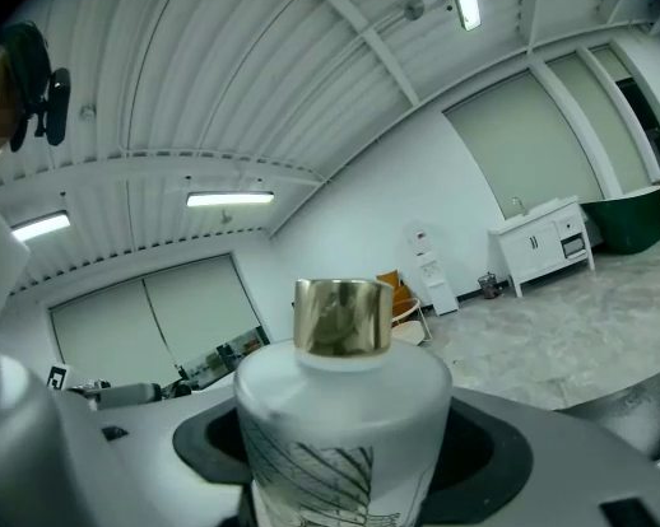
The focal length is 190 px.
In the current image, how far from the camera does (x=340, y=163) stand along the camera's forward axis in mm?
3080

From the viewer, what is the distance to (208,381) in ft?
9.075

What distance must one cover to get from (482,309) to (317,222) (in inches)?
125.39

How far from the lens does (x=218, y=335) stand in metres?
3.240

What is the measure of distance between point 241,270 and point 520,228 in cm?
460.0

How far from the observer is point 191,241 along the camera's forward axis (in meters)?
3.371

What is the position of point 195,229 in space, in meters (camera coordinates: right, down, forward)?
(-2.453, -0.663, 3.178)

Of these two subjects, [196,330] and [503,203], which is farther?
[196,330]

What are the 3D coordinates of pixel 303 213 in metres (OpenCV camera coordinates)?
(-0.554, -1.068, 4.049)

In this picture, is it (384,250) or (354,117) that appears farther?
(384,250)

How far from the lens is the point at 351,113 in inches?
90.68

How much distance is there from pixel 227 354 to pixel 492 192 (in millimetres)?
5032

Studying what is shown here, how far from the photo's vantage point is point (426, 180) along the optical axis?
8.143ft

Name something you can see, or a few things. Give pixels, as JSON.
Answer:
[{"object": "white frosted bottle", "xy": [345, 437]}, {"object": "gold cap", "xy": [343, 316]}]

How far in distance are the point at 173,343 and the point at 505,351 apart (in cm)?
439.1

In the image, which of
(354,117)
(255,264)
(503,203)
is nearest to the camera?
(503,203)

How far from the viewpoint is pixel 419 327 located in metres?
1.946

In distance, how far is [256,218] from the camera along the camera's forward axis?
4.014 metres
